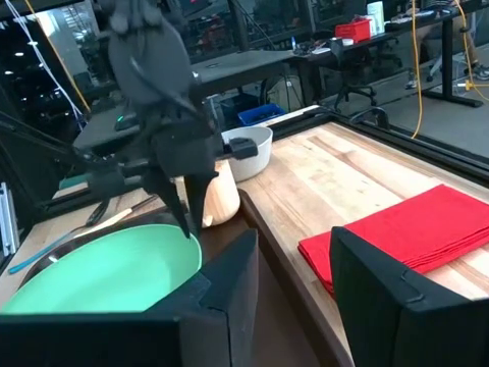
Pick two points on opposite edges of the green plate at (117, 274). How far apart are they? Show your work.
Physical size ≈ 24.7 cm
Edges: (3, 307), (200, 251)
Apparent size = √((200 - 3)² + (307 - 251)²) = 205 px
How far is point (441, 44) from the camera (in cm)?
305.3
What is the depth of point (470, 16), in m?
2.75
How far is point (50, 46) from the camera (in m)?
3.35
